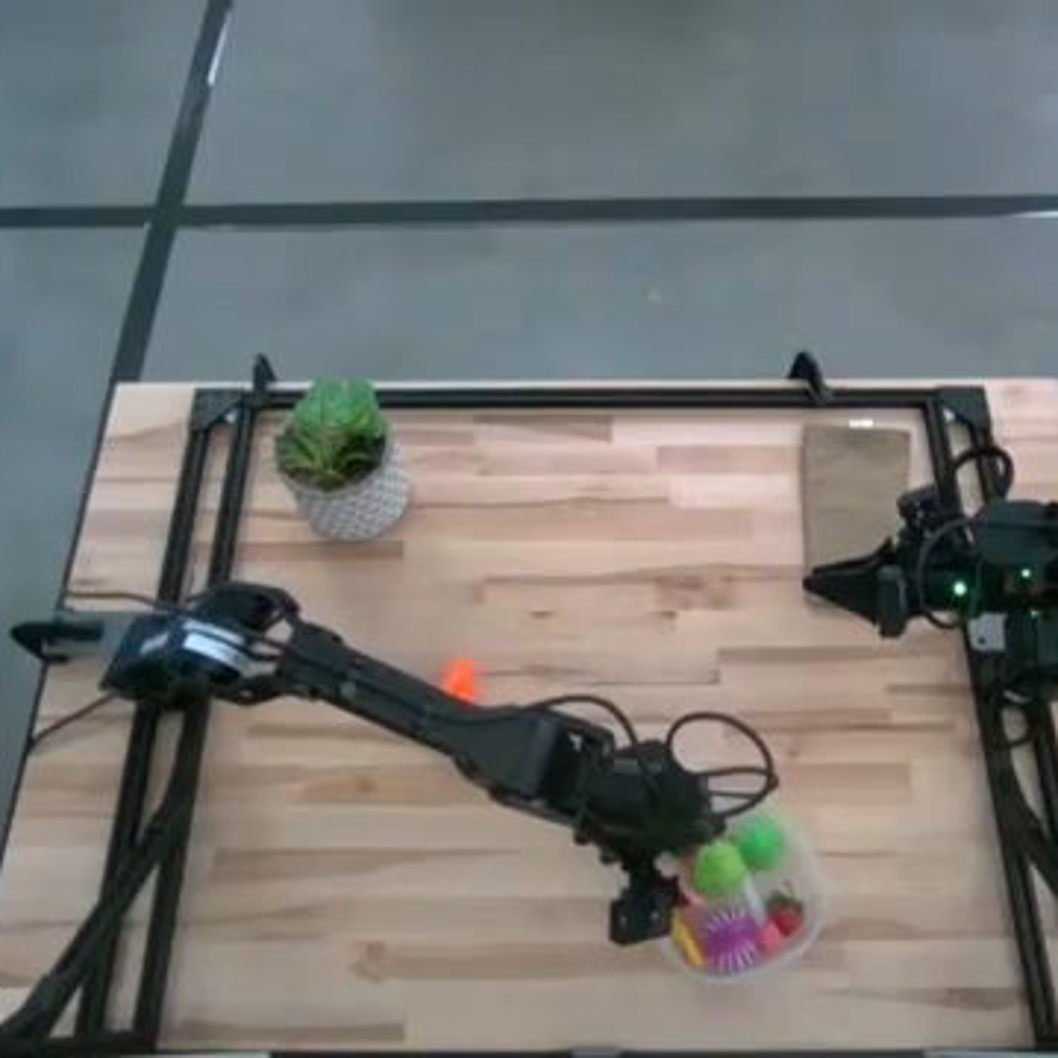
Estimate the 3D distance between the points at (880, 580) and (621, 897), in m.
0.340
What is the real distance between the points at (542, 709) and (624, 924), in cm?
19.4
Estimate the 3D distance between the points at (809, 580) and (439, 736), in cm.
37.1
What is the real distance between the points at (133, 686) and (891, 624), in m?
0.698
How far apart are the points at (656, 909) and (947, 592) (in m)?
0.363
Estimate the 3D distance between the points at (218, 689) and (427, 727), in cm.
15.4
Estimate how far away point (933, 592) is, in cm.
80.9
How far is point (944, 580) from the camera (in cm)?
80.4
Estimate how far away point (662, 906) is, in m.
0.763
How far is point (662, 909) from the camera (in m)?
0.762
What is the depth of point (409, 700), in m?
0.701
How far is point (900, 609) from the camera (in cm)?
76.3
